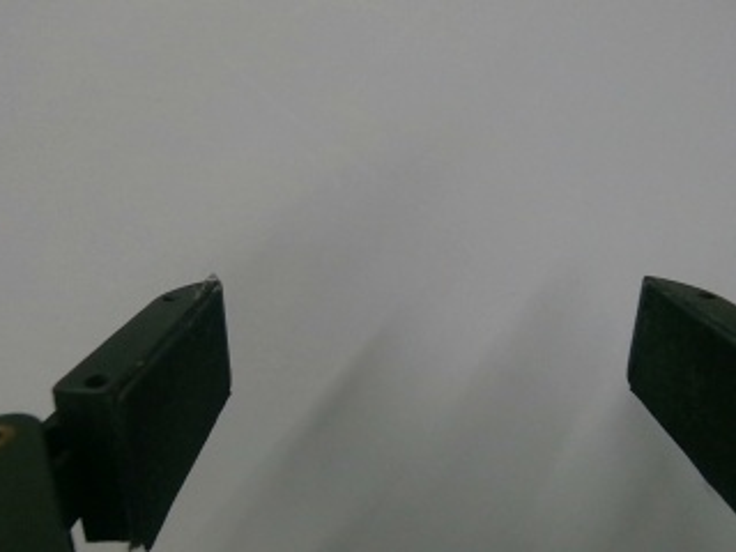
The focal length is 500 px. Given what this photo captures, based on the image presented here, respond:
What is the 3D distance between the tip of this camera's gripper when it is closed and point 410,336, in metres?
0.024

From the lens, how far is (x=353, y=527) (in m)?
0.116

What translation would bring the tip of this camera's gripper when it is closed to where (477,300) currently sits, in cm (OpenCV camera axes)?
(1.8, -0.1, 2.3)

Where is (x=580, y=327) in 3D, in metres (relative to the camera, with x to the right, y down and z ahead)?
(0.054, 0.013, 0.126)

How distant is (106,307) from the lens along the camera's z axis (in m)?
0.163

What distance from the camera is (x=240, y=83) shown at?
204 millimetres

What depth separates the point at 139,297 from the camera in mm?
162

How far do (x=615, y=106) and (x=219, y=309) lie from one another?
0.450 feet

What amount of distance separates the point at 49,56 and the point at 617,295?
0.900 ft

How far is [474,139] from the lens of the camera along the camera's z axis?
163mm

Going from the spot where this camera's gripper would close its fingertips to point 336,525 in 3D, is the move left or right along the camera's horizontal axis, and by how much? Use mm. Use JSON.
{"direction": "left", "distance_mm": 19}

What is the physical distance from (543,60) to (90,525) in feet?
0.595

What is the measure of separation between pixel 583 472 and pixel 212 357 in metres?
0.084

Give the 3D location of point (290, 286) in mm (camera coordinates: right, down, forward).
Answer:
(-23, 3, 152)

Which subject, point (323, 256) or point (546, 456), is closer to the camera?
point (546, 456)

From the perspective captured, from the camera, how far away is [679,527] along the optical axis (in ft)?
0.332

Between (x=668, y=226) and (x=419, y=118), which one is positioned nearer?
(x=668, y=226)

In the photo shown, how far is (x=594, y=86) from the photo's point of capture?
0.163 metres

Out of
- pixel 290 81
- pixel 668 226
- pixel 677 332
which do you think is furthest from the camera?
pixel 290 81

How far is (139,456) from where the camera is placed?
68 millimetres

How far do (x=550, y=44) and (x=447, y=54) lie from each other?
0.037 meters

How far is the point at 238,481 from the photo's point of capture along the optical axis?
12.7 centimetres

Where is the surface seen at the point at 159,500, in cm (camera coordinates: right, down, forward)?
(-3.1, 3.3, 7.5)

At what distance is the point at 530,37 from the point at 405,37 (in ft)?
0.155

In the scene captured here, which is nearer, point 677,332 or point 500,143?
point 677,332

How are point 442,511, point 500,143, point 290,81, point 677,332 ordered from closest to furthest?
point 677,332
point 442,511
point 500,143
point 290,81

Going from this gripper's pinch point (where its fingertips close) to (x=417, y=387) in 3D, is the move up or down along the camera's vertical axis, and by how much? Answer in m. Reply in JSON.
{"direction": "down", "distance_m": 0.021}
